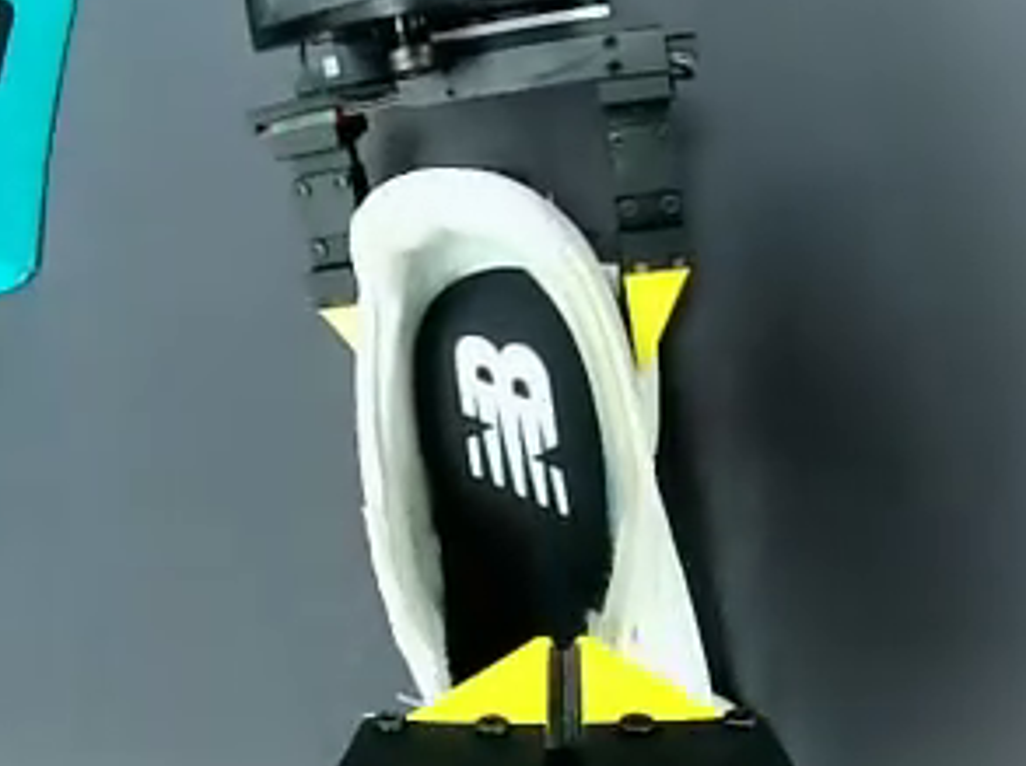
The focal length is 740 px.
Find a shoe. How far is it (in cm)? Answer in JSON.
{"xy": [516, 519], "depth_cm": 22.1}
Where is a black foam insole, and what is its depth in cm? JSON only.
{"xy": [509, 410], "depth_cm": 22.6}
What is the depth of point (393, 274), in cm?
19.4
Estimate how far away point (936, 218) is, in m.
0.256
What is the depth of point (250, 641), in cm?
27.3
